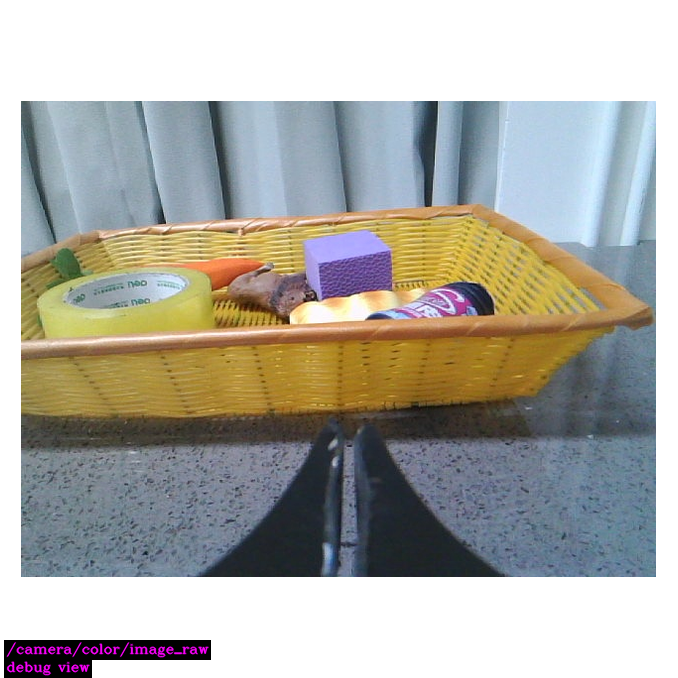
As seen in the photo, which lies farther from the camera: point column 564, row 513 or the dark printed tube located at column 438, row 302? The dark printed tube located at column 438, row 302
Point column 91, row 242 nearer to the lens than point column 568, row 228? Yes
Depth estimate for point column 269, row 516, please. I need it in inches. 3.0 inches
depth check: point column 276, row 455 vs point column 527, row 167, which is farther Point column 527, row 167
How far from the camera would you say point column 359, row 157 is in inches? 24.5 inches
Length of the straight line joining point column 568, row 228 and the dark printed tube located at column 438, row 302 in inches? 17.2 inches
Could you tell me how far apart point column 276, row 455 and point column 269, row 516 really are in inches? 7.4 inches
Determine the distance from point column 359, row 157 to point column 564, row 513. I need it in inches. 20.2 inches
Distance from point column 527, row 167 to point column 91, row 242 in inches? 19.8 inches
